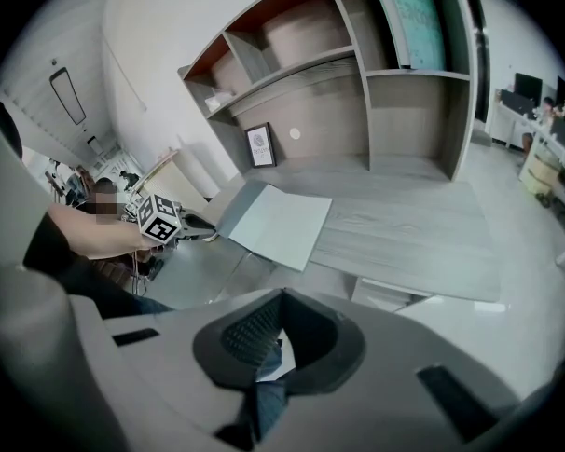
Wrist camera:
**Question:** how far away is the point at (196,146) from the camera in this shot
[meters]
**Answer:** Around 0.923 m.

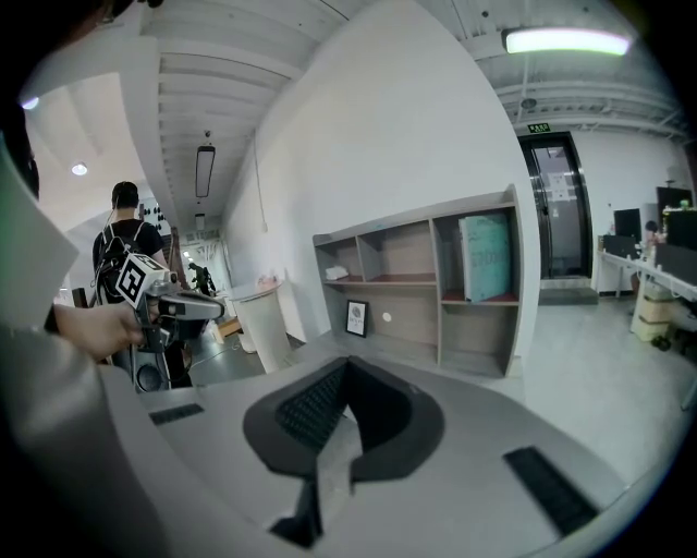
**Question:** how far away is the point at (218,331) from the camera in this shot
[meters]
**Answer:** Around 1.437 m.

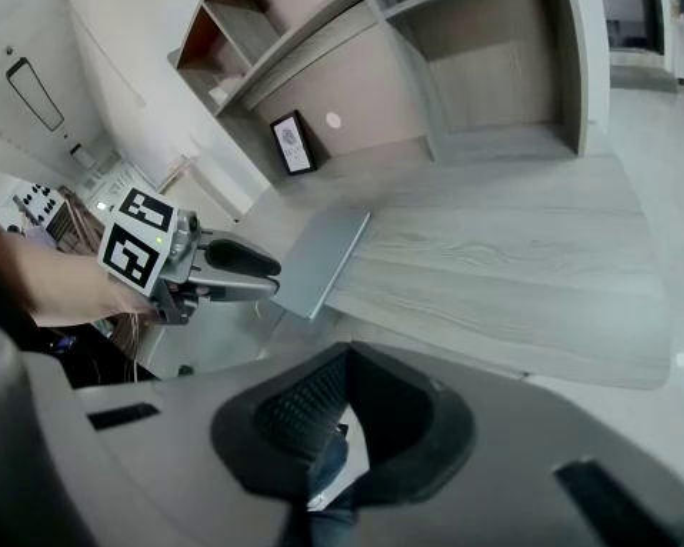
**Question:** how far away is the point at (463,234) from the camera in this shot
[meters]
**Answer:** Around 0.260 m.

